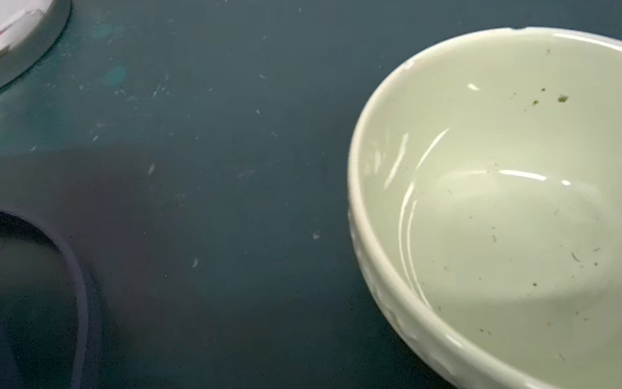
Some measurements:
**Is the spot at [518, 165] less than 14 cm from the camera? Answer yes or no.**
no

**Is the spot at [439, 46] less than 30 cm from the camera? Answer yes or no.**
yes

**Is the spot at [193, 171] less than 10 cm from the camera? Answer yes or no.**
no

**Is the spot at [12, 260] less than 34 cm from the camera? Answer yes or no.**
yes

